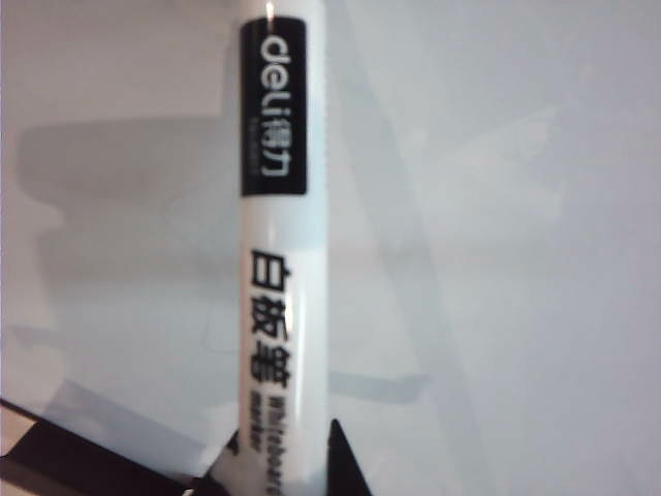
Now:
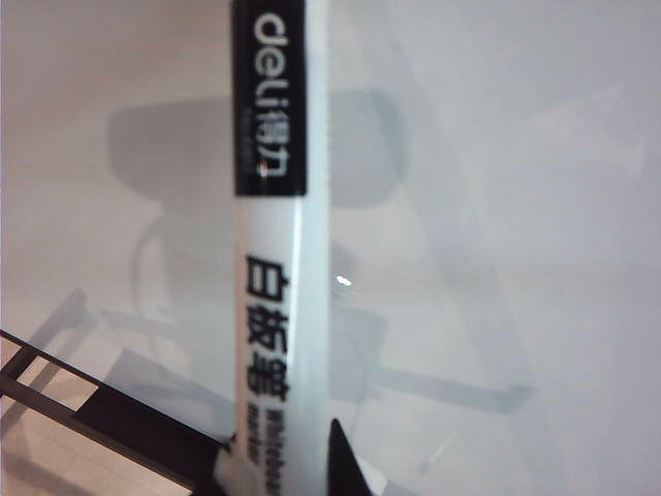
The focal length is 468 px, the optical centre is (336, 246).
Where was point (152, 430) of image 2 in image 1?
[97, 469]
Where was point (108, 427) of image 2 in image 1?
[48, 467]
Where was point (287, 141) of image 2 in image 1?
moved
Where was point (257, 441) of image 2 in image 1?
on the gripper
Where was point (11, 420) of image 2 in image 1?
out of view
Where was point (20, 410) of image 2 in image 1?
out of view
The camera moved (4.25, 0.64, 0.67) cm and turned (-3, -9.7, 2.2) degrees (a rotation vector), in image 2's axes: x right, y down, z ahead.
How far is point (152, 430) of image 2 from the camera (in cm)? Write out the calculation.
In image 1: (97, 469)
Lens distortion: small
With the camera's turn undone = (97, 469) rotated by (3, 9.7, -2.2) degrees = (201, 433)
Shift in x = 201 - 152 = 49 px
Pixels from centre = 201 - 336 = -135 px
Depth = (focal length · move right - pixels from centre · move ahead) / shift = (468 · 4.25 - (-135) · 0.67) / 49 = (1989 - (-90.45)) / 49 = 2079.45 / 49 = 42.4 cm
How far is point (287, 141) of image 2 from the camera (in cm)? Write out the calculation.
In image 1: it moved, so can't triangulate
Depth ≈ 7.2 cm
